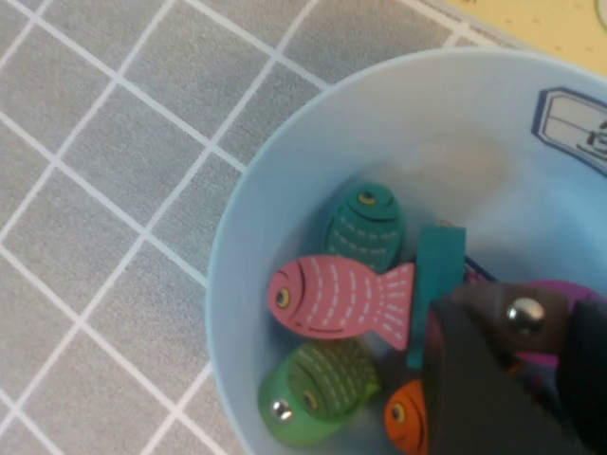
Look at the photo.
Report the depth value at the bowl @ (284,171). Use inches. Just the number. 6.1
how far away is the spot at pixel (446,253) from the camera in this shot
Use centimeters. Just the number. 15.6
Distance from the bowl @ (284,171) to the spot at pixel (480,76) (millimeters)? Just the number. 55
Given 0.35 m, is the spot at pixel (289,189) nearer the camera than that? yes
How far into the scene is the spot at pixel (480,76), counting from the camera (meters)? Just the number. 0.144
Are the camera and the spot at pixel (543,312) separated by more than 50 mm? yes
